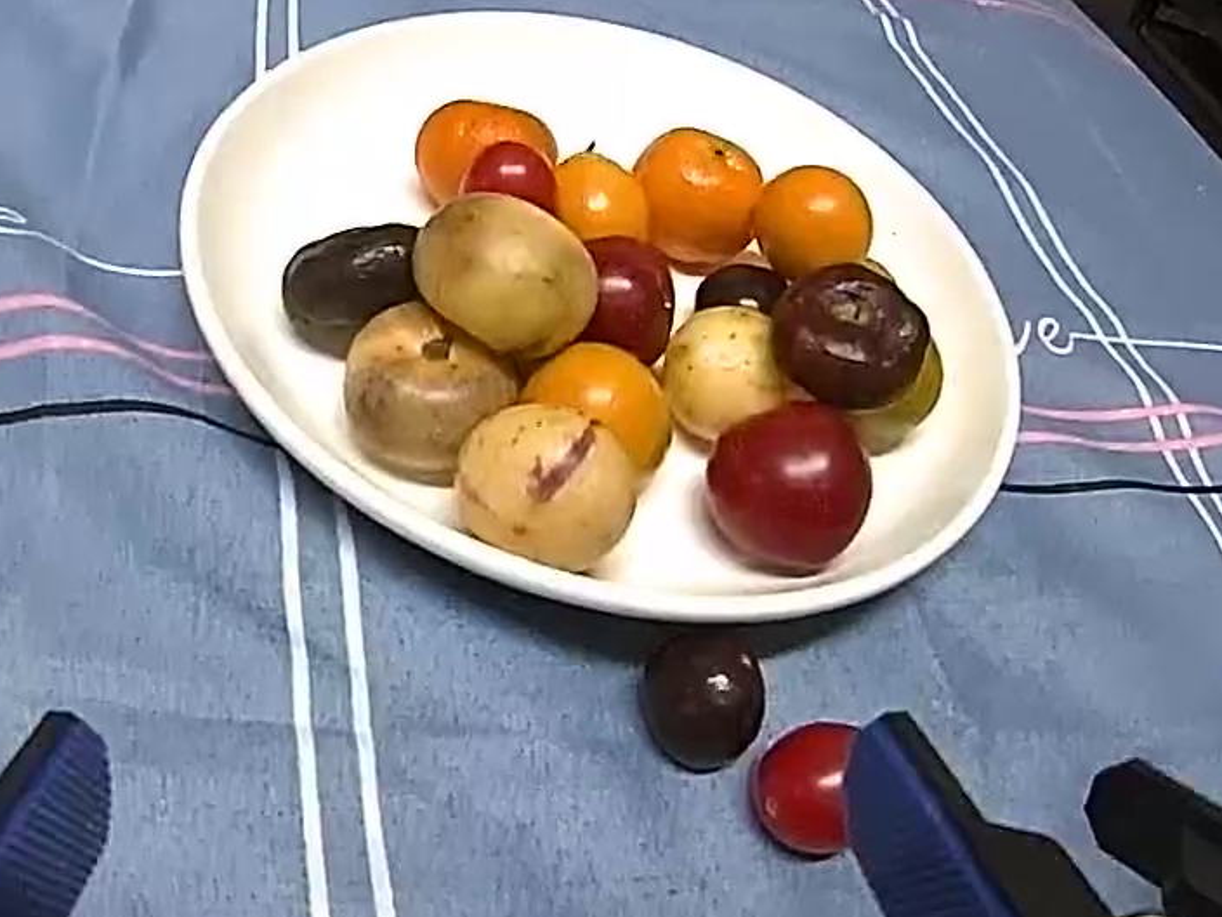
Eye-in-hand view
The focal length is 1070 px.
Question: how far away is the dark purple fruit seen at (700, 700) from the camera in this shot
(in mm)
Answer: Its depth is about 225 mm.

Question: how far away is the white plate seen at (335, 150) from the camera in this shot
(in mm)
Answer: Its depth is about 339 mm.

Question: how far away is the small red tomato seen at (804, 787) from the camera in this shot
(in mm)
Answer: Its depth is about 213 mm.

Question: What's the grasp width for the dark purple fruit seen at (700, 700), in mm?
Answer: The dark purple fruit seen at (700, 700): about 29 mm.

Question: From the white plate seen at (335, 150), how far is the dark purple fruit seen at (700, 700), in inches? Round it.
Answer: roughly 8 in

